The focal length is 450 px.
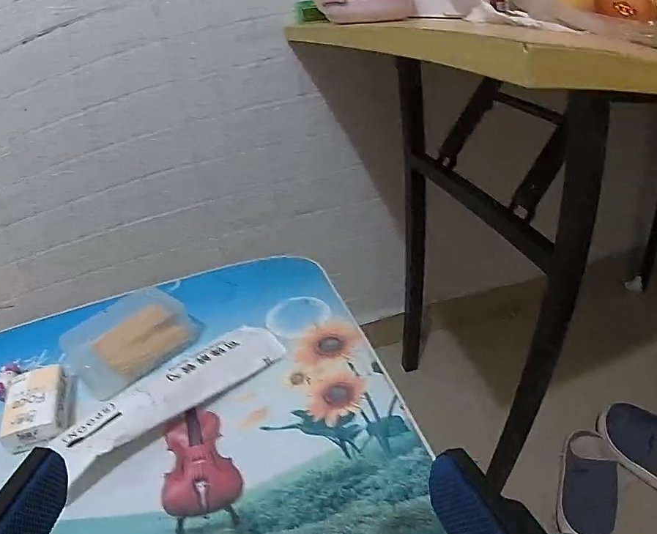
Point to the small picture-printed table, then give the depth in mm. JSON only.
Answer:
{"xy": [283, 515], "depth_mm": 196}

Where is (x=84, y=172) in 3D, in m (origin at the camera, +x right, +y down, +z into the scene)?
(-0.423, -0.180, 0.699)

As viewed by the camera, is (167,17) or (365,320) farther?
(365,320)

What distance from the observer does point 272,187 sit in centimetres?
82.7

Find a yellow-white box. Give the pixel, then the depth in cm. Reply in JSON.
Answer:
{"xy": [34, 409], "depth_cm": 23.7}

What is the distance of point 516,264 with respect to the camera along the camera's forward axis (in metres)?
1.109

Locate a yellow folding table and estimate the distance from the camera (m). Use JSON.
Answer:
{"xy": [576, 53], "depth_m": 0.207}

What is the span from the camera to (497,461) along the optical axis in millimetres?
622

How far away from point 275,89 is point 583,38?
55.1cm

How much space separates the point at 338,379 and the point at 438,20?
0.437 metres

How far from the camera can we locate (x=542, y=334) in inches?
18.95

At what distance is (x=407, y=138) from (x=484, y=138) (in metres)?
0.237

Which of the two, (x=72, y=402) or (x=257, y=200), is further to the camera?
(x=257, y=200)

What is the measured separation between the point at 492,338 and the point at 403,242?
369 millimetres

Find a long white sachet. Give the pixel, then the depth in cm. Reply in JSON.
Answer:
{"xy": [173, 398], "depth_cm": 25.1}

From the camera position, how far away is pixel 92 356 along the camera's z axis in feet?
0.995

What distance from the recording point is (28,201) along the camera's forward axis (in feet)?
2.239

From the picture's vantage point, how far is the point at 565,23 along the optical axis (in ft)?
1.632

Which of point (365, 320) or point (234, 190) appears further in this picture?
point (365, 320)

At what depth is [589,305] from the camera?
115.1 centimetres

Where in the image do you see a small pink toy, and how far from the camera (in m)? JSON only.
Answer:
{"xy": [3, 383], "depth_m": 0.268}

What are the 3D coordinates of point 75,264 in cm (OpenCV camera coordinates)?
(-48.7, -1.4, 77.2)
